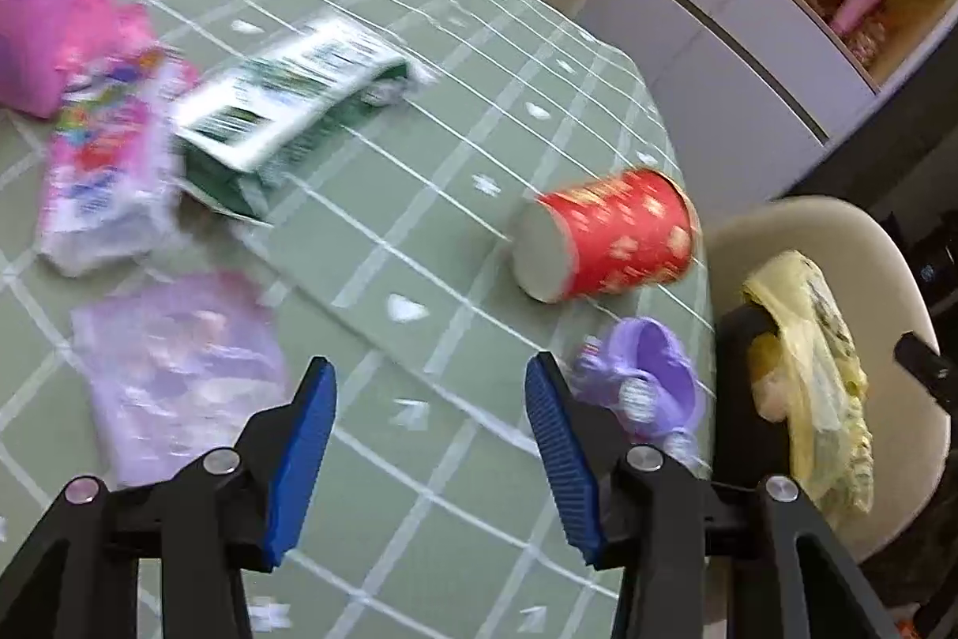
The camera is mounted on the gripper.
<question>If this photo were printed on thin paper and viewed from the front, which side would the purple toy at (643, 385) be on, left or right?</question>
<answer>right</answer>
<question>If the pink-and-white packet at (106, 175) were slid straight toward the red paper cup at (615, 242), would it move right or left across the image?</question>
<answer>right</answer>
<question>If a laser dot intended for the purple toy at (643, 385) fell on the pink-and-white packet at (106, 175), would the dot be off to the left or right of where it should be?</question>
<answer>left</answer>
